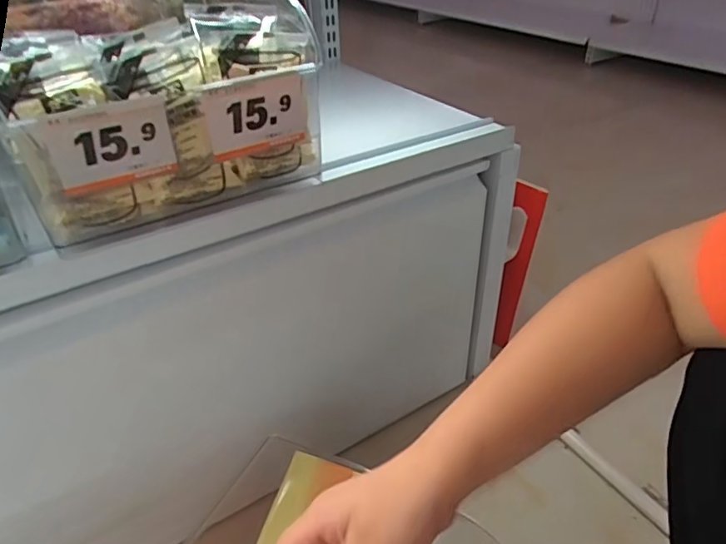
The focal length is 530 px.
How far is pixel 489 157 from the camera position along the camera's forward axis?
1.940ft

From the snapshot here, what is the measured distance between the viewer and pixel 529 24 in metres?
2.239

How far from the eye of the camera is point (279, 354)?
605 millimetres

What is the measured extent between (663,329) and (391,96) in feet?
1.749

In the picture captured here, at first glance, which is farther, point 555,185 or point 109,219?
point 555,185

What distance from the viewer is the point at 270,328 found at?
572 mm

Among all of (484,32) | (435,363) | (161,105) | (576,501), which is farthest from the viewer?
(484,32)

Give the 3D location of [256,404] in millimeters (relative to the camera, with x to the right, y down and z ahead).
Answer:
(-121, 152, 612)

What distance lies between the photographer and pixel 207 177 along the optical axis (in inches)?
17.21

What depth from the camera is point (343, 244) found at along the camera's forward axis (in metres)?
0.567

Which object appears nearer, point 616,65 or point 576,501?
point 576,501

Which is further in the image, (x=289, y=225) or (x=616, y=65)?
(x=616, y=65)

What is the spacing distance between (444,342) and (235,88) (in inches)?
18.74

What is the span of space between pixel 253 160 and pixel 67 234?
0.155 meters

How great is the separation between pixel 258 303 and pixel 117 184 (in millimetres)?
188

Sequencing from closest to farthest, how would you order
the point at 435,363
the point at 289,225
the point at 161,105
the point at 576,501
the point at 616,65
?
1. the point at 161,105
2. the point at 289,225
3. the point at 576,501
4. the point at 435,363
5. the point at 616,65

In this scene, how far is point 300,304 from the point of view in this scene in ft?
1.913

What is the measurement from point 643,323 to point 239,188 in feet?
1.056

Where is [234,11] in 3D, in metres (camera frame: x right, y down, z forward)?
(-0.112, -0.226, 0.464)

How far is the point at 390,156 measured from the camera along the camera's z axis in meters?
0.539

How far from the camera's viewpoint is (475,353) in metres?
0.786

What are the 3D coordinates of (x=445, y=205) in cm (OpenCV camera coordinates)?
(9.4, -7.6, 61.0)

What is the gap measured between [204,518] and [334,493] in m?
0.366
